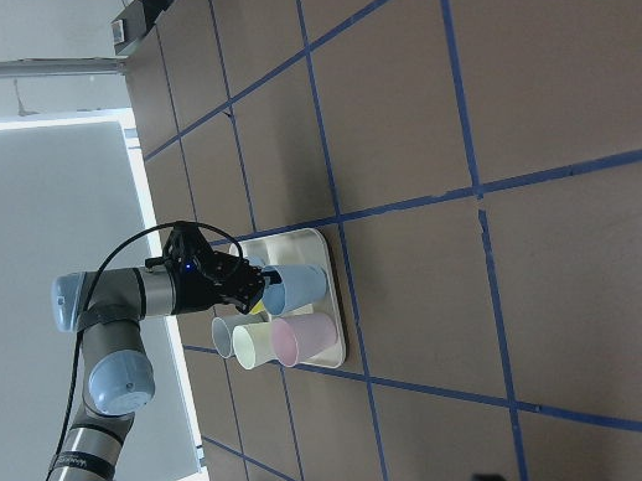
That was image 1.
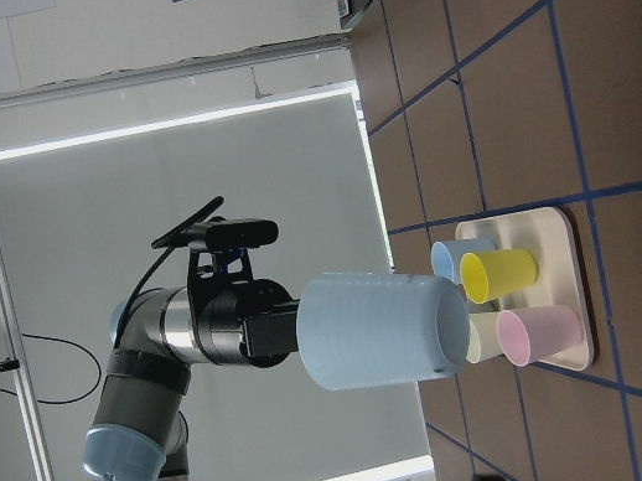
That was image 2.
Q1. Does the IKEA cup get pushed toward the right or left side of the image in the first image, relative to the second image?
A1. Left

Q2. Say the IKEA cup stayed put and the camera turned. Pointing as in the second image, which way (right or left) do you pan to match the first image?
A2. Right

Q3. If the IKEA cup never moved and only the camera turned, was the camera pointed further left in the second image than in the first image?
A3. Yes

